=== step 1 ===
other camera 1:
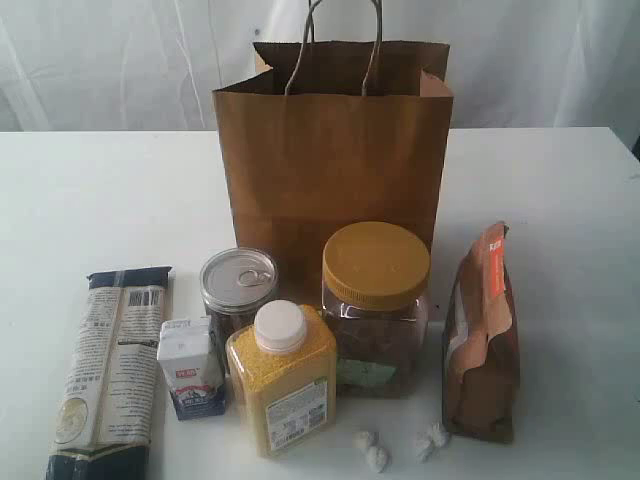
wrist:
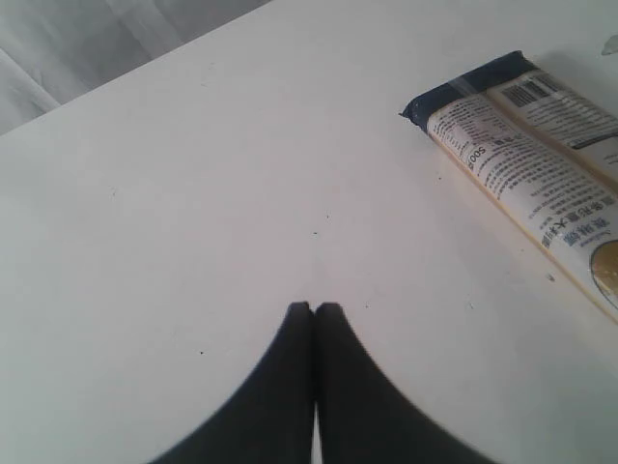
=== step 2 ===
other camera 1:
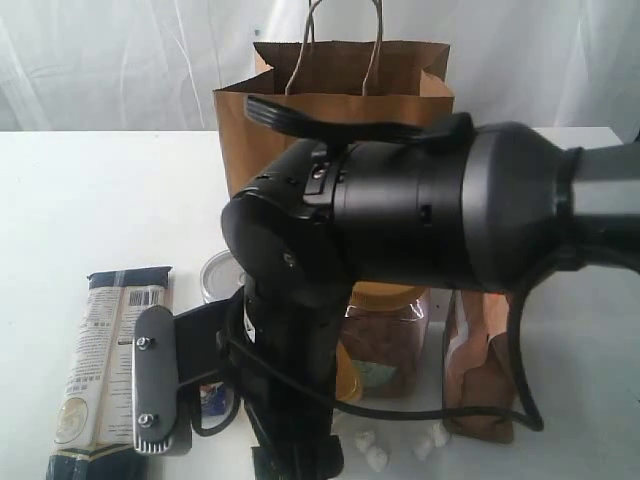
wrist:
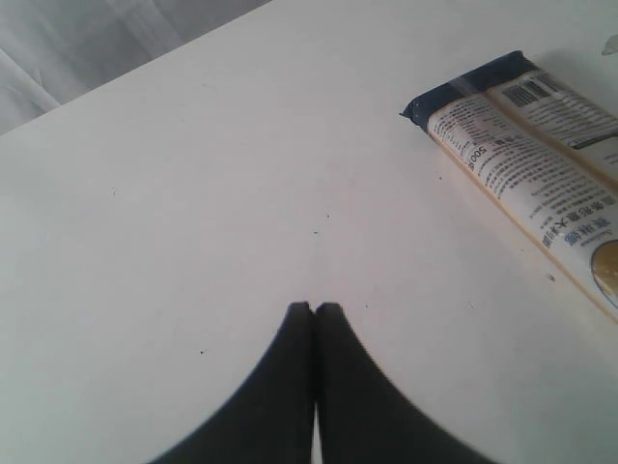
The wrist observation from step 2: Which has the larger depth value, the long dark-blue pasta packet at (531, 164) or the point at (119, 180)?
the point at (119, 180)
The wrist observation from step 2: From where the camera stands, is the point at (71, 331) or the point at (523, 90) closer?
the point at (523, 90)
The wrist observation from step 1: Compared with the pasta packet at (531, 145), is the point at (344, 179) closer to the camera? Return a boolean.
false
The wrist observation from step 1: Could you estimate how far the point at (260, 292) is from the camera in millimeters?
312 mm
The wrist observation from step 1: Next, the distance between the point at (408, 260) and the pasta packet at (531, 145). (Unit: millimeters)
92 mm
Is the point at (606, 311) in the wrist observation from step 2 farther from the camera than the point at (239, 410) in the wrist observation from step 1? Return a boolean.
true
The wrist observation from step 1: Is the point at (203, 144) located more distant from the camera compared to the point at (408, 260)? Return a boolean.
true
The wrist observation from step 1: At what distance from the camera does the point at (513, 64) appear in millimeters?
334 mm
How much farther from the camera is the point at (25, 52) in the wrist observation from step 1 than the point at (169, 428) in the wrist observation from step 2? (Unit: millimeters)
463 mm
